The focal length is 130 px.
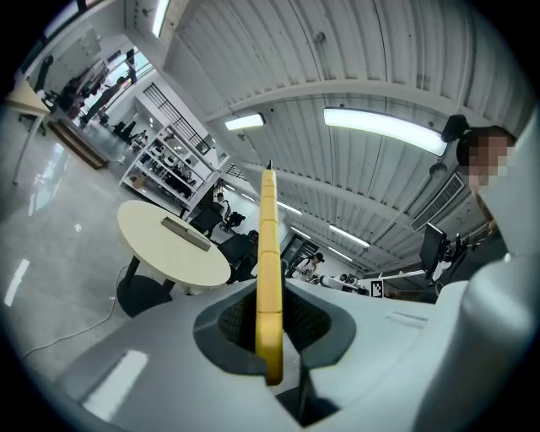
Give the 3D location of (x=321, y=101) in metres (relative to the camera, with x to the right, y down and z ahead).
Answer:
(0.657, -1.460, 1.242)

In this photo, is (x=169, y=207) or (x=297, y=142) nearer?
(x=297, y=142)

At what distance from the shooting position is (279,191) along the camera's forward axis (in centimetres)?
498.3

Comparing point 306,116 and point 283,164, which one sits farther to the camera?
point 283,164

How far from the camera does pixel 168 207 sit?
9.873 feet

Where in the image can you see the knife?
(268, 278)

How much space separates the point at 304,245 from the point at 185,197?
16.992 ft

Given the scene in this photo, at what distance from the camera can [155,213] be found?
884mm

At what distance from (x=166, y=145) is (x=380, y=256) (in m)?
7.109

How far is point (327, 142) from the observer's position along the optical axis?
1.764 meters

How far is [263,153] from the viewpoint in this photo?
3270 mm

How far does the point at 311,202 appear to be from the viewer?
3.918 metres

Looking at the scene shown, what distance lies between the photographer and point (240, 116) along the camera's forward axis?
7.825ft

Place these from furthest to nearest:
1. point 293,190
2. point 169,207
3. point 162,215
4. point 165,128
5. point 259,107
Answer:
point 293,190 > point 169,207 > point 165,128 > point 259,107 > point 162,215

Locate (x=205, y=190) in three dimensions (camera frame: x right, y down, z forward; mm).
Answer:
(-2130, -821, 3861)

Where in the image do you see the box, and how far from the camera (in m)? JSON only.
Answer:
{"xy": [186, 233], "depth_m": 0.929}

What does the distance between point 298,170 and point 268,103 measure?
1.653m

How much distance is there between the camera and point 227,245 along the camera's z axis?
1.874 meters

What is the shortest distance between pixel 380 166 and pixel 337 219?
2.454 m
